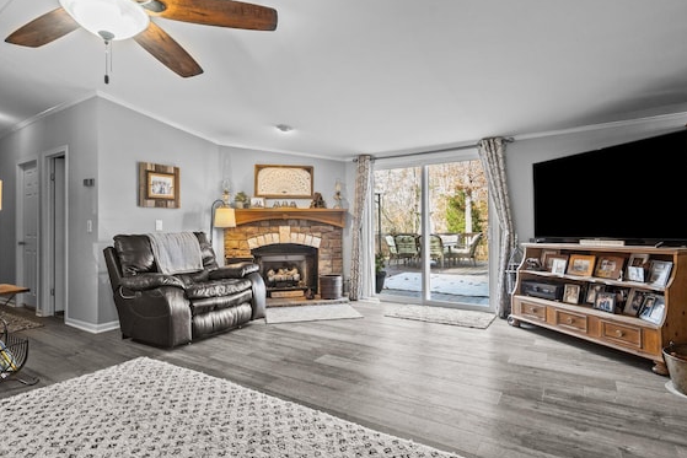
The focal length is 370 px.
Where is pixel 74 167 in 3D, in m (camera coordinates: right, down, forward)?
(-3.04, -0.69, 4.08)

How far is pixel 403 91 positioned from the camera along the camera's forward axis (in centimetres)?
350

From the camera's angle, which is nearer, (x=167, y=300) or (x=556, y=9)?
(x=556, y=9)

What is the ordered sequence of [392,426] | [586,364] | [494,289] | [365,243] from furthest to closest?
1. [365,243]
2. [494,289]
3. [586,364]
4. [392,426]

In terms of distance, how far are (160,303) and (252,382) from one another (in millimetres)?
1293

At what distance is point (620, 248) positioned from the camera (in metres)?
3.27

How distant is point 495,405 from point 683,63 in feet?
9.50

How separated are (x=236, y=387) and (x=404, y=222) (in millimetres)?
3831

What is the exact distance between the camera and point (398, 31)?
8.35 ft

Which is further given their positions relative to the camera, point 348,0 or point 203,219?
point 203,219

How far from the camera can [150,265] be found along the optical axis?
3807mm

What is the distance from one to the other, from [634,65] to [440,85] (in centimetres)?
142

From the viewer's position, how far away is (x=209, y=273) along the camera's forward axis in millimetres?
4292

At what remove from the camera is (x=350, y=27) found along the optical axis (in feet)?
8.25

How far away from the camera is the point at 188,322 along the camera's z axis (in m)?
3.39

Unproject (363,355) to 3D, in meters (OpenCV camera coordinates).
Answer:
(0.16, 1.09, 3.17)

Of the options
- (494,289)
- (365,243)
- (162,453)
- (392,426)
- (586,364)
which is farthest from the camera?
(365,243)

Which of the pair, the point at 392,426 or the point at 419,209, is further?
the point at 419,209

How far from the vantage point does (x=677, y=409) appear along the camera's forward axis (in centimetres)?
230

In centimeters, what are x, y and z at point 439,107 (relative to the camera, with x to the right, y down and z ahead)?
(97, -123, 382)

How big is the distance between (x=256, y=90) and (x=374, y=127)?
1.54 meters

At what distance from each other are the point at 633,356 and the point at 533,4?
2.94m

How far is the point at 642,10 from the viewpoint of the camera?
226 centimetres
